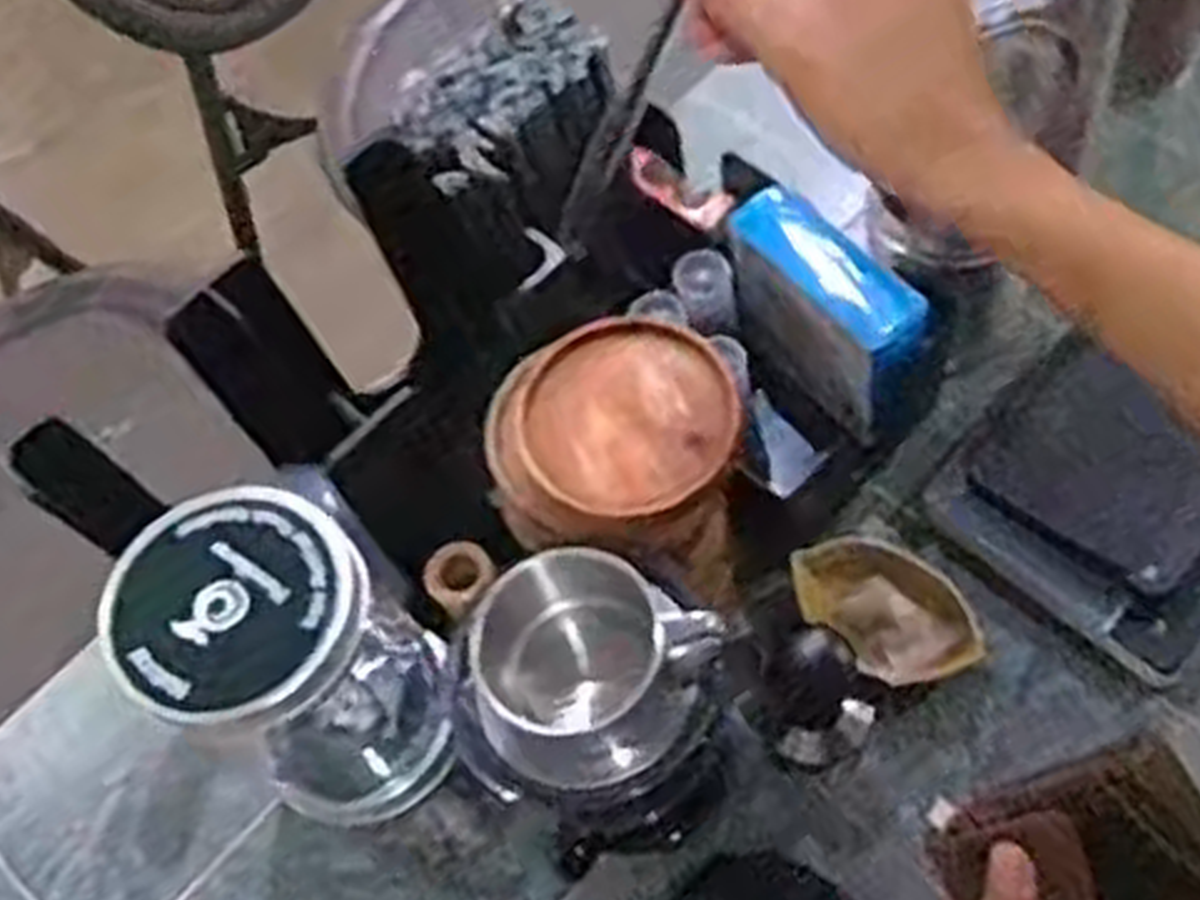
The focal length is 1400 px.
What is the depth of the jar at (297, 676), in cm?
55.9
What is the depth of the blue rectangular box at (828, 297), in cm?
75.3
